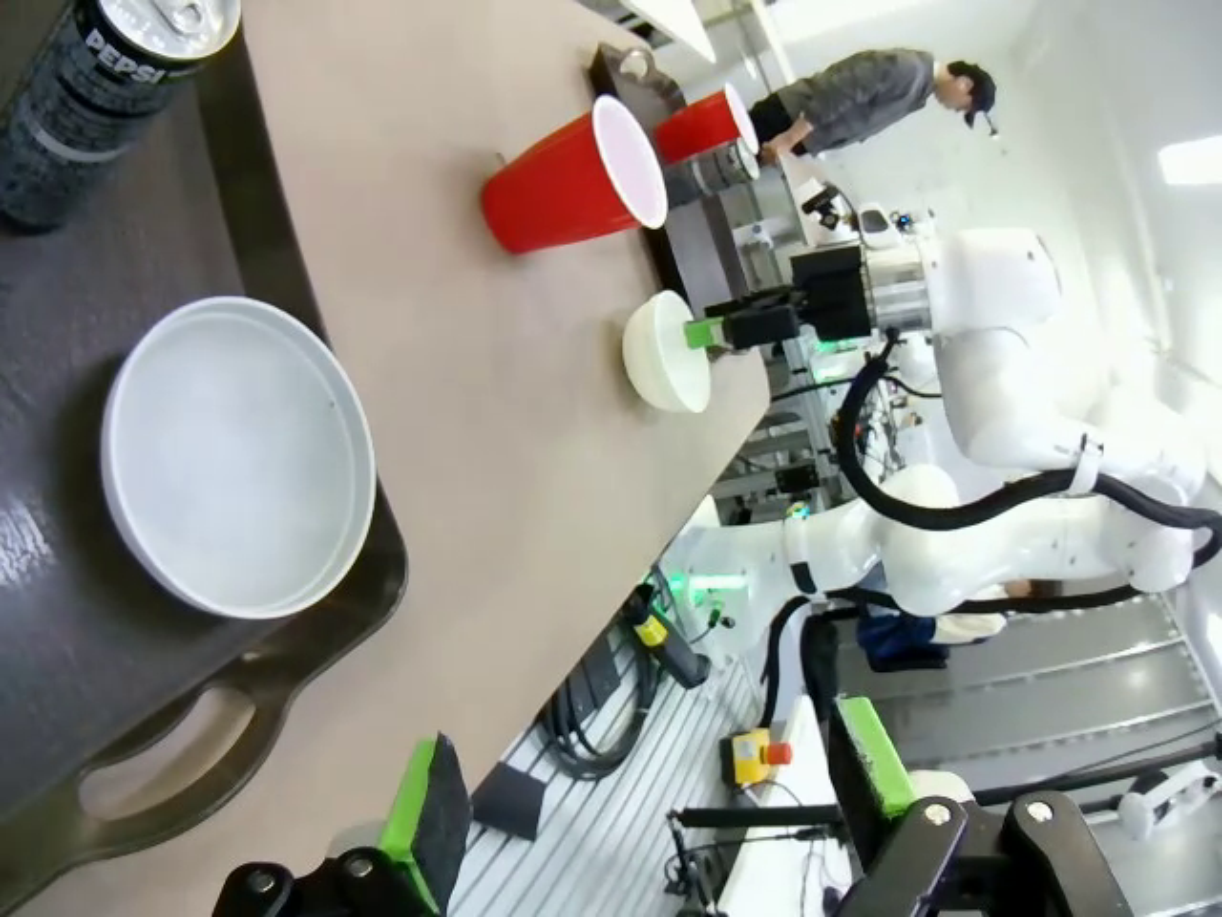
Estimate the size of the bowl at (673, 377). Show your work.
Physical size ≈ 10.6 cm
Edge pixels: (645, 302), (683, 412)
Size in pixels = √((683 − 645)² + (412 − 302)²) = 116 px
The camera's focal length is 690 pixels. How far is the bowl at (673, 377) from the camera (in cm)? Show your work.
Depth = focal length × physical size / size in pixels = 690 × 10.6 / 116 = 63.1 cm
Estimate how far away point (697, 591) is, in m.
0.988
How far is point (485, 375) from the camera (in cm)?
46.5
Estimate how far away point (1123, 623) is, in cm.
333.2
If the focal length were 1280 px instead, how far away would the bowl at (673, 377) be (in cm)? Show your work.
Depth = focal length × physical size / size in pixels = 1280 × 10.6 / 116 = 117.0 cm
